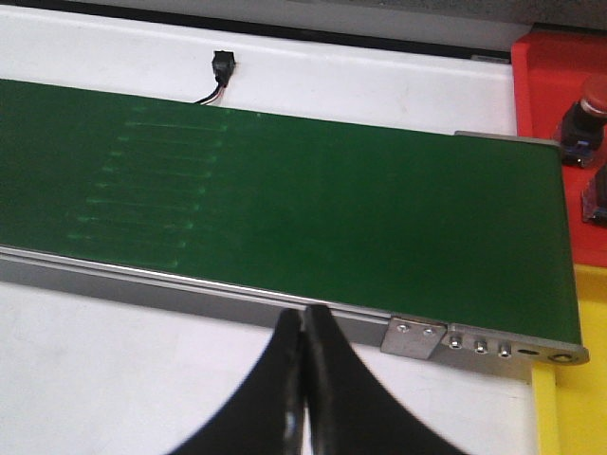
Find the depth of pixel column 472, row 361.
roughly 333 millimeters
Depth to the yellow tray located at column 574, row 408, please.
roughly 314 millimeters
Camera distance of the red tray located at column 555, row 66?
roughly 469 millimeters
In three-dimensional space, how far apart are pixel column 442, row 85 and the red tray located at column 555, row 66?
roughly 112 millimeters
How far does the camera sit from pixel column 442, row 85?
roughly 477 millimeters
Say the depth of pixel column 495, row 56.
roughly 492 millimeters
